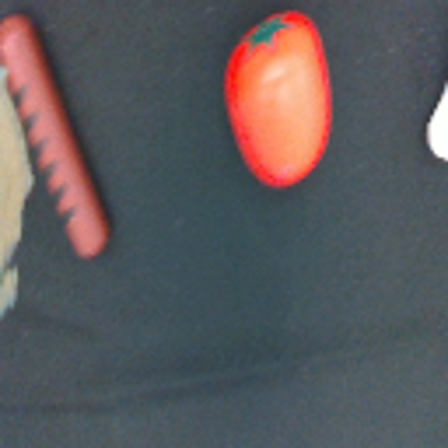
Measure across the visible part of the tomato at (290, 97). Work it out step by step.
Real size ≈ 5.1 cm
Endpoints: (227, 110), (330, 90)
Apparent size = √((330 - 227)² + (110 - 90)²) = 105 px
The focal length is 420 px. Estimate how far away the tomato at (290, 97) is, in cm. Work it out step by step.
Distance from the camera = focal length · real size / apparent size = 420 · 5.1 / 105 = 20.4 cm
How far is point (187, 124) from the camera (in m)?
0.254
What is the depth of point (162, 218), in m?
0.275
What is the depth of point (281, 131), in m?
0.206
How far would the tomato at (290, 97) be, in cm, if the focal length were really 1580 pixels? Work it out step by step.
Distance from the camera = focal length · real size / apparent size = 1580 · 5.1 / 105 = 76.7 cm
